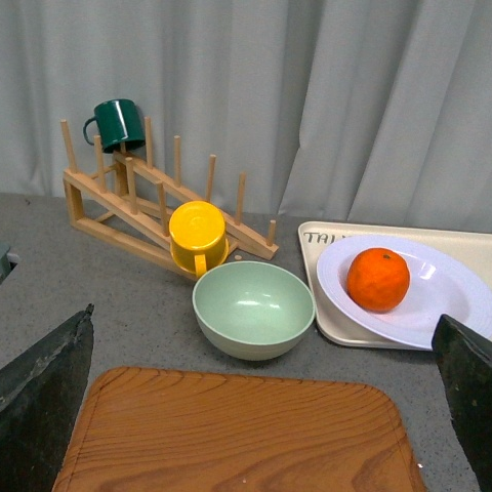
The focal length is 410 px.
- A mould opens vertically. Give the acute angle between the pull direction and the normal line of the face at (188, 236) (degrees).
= 40
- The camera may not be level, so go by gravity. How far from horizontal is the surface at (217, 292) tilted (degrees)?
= 60
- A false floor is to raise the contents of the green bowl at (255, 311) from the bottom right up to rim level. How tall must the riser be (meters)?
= 0.051
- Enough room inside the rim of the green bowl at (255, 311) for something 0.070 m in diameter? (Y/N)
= Y
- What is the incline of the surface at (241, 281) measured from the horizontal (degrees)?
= 64
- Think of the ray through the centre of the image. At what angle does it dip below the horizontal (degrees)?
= 33
